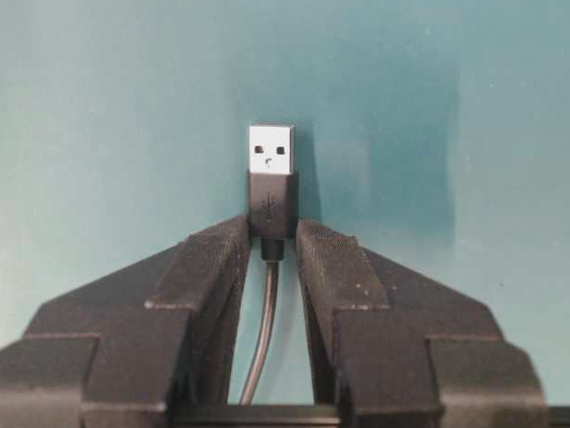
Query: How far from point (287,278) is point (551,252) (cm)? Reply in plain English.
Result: Best guess: 7.7 centimeters.
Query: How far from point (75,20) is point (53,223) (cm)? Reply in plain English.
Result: Best guess: 6.0 centimeters.
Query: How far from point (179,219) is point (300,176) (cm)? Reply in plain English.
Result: Best guess: 3.9 centimeters.
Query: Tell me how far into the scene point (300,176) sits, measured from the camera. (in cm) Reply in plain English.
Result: 17.4 centimeters or so.
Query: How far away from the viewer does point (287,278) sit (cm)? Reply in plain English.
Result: Close to 18.6 centimeters.
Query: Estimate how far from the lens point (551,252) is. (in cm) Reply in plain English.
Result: Roughly 17.4 centimeters.
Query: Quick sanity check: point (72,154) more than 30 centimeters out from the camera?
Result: No
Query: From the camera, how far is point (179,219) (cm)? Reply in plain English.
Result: That's 18.0 centimeters.
